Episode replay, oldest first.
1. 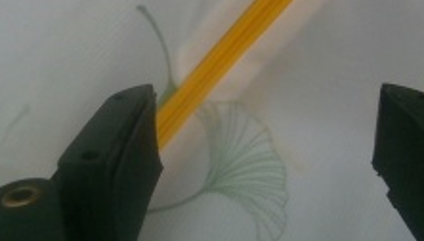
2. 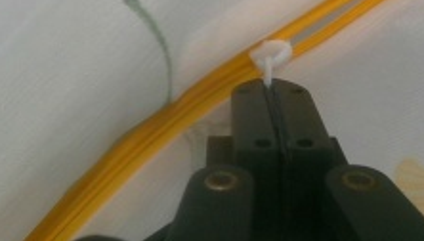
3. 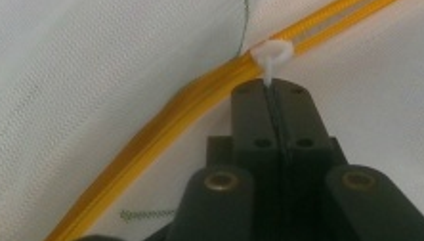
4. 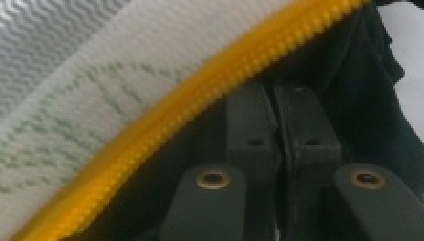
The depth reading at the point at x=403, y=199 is 6.7 centimeters.
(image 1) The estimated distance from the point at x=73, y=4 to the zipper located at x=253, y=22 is 7.9 centimeters.
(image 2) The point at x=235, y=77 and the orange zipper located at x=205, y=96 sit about 0.9 centimeters from each other.
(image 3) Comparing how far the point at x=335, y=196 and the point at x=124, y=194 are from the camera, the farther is the point at x=124, y=194.
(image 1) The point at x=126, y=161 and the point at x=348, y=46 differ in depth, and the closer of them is the point at x=126, y=161.
